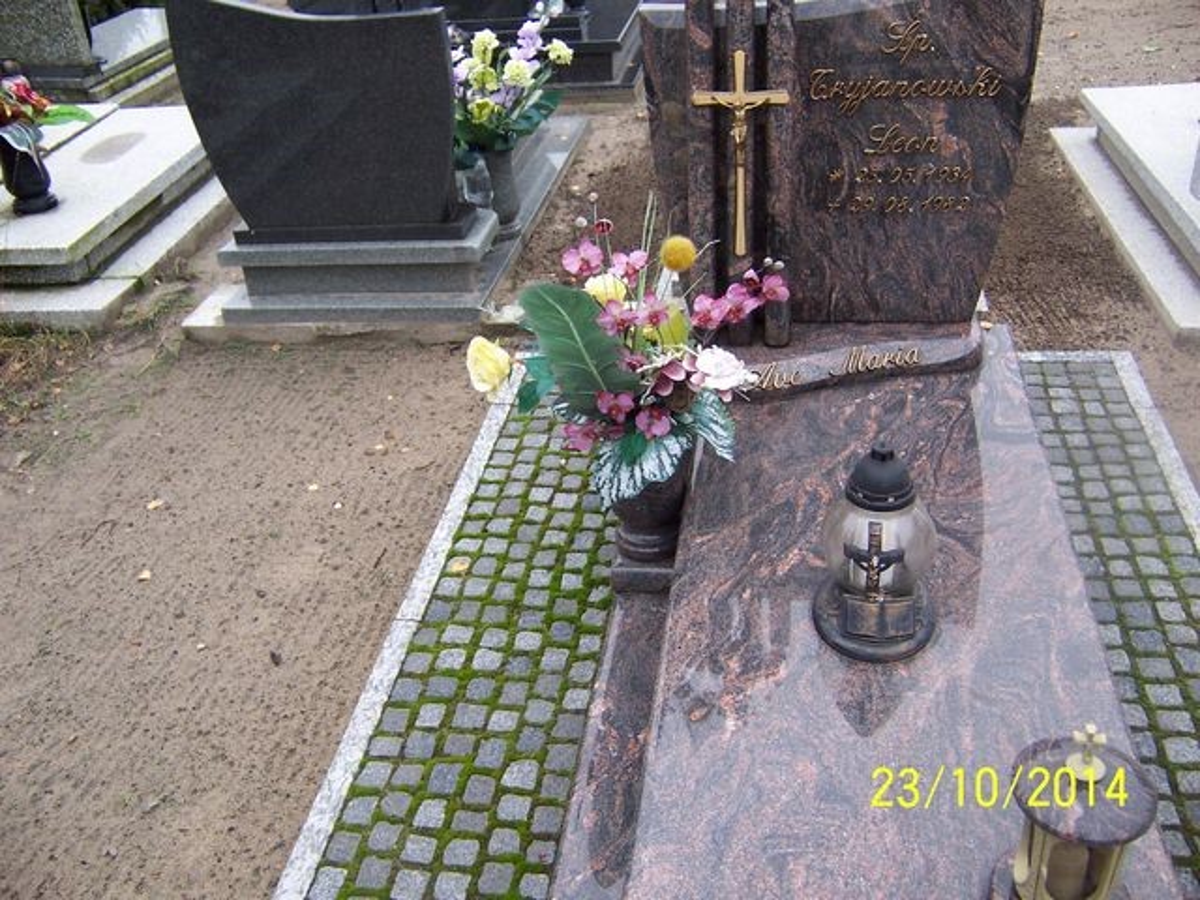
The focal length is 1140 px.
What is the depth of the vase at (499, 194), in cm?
383.4
